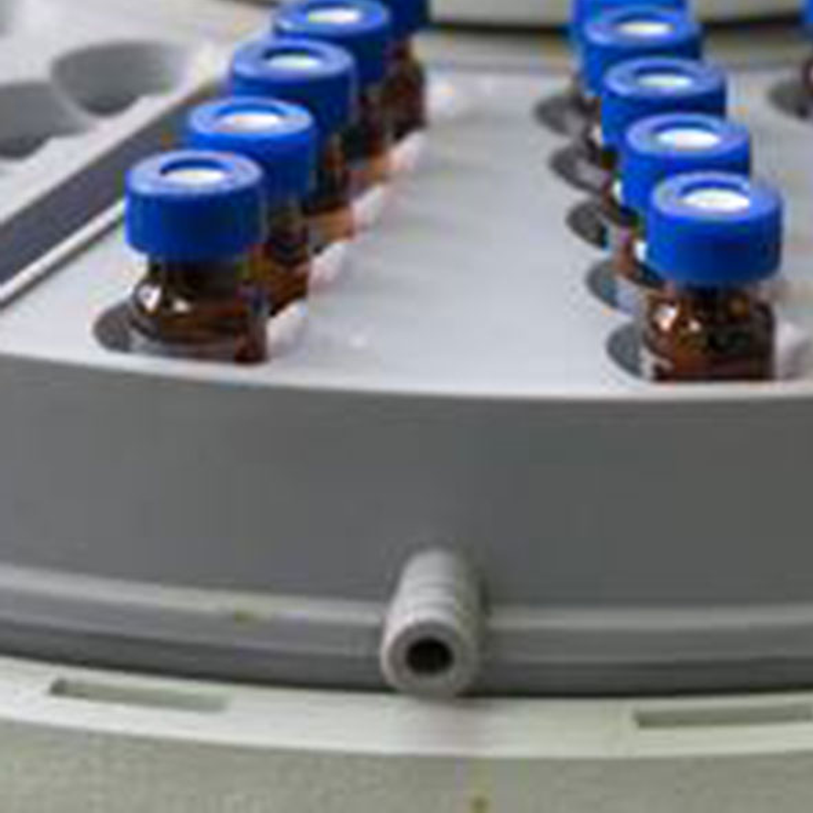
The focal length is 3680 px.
### What is the depth value of the amber glass vial at pixel (197, 258)?
Options: 12.1 inches | 5.6 inches | 2.6 inches
12.1 inches

### Now find how far the amber glass vial at pixel (197, 258) is from the blue vial cap at pixel (196, 207). In inches, please.
0.2 inches

### How far off is the blue vial cap at pixel (196, 207) from whoever took this picture?
Options: 12.0 inches | 19.1 inches | 4.7 inches | 7.5 inches
12.0 inches

